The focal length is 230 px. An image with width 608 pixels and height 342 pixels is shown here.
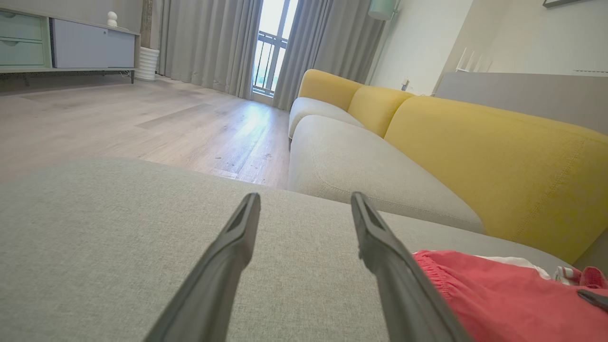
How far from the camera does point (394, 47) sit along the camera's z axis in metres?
2.649

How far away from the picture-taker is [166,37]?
3066 mm

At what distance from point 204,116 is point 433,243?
6.816 ft

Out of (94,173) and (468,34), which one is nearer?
(94,173)

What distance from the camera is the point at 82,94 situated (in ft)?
5.388

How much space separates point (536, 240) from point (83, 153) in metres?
1.700

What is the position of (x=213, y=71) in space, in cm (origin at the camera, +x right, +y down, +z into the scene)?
(-130.2, -159.1, 332.4)

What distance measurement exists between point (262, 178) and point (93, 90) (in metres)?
1.694

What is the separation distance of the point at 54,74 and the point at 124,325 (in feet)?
9.240

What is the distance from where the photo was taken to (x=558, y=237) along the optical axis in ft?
2.090

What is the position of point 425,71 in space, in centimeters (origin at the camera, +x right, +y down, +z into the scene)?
(100.2, -89.5, 187.6)

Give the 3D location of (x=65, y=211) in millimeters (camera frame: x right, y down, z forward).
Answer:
(-251, 32, 234)

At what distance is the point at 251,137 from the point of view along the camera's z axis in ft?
6.143

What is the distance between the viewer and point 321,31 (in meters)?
3.165

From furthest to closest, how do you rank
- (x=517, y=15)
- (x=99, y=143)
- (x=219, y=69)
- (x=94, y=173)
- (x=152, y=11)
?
(x=219, y=69) → (x=152, y=11) → (x=517, y=15) → (x=99, y=143) → (x=94, y=173)

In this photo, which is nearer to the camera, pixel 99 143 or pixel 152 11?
pixel 99 143

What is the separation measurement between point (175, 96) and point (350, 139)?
2.132 metres

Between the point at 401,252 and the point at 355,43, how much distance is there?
3792mm

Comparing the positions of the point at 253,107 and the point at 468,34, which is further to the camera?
the point at 253,107

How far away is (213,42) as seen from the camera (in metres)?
3.171

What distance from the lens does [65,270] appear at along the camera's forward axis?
0.582ft

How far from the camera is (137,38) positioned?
7.203 feet

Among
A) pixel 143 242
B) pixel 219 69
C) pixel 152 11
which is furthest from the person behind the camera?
pixel 219 69
